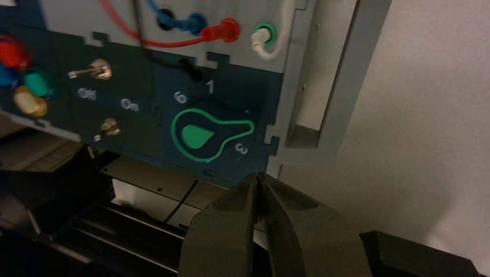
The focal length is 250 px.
width of the knob located at [203, 135], in centimetres?
Answer: 5.7cm
Along the viewing direction, how far away is the knob located at [203, 135], in centimetres?
Answer: 17.3cm
